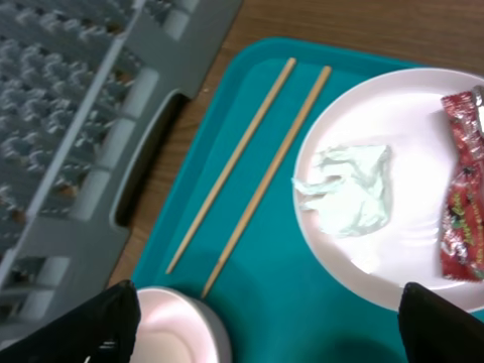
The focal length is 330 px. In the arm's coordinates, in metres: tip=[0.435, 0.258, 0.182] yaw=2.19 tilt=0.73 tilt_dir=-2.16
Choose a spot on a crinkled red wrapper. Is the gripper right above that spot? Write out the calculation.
Crinkled red wrapper: at (482, 246)
Where the gripper would land: (333, 276)
Error right in the image ≈ 0.103 m
Error up in the image ≈ 0.021 m
Image right, in the arm's axes = (cos(yaw), sin(yaw)) = (cos(2.19), sin(2.19)) = (-0.580, 0.814)
Image up, in the arm's axes = (-sin(yaw), cos(yaw)) = (-0.814, -0.580)
Move = error right × image right + error up × image up = 0.103 × (-0.580, 0.814) + 0.021 × (-0.814, -0.580) = (-0.077, 0.072) m
Goal = tip + move = (0.435, 0.258) + (-0.077, 0.072) = (0.358, 0.330) m
Length of the move = √((-0.077)² + 0.072²) = 0.105 m
Lined up (within 0.02 m)? 0.105 ≥ 0.02, so no
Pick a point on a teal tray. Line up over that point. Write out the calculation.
Teal tray: at (295, 319)
Where the gripper would land: (333, 276)
Error right in the image ≈ -0.034 m
Error up in the image ≈ -0.035 m
Image right, in the arm's axes = (cos(yaw), sin(yaw)) = (cos(2.19), sin(2.19)) = (-0.580, 0.814)
Image up, in the arm's axes = (-sin(yaw), cos(yaw)) = (-0.814, -0.580)
Move = error right × image right + error up × image up = -0.034 × (-0.580, 0.814) + (-0.035) × (-0.814, -0.580) = (0.048, -0.007) m
Goal = tip + move = (0.435, 0.258) + (0.048, -0.007) = (0.483, 0.251) m
Length of the move = √(0.048² + (-0.007)²) = 0.049 m
Lined up before the move (within 0.02 m)? 0.049 ≥ 0.02, so no
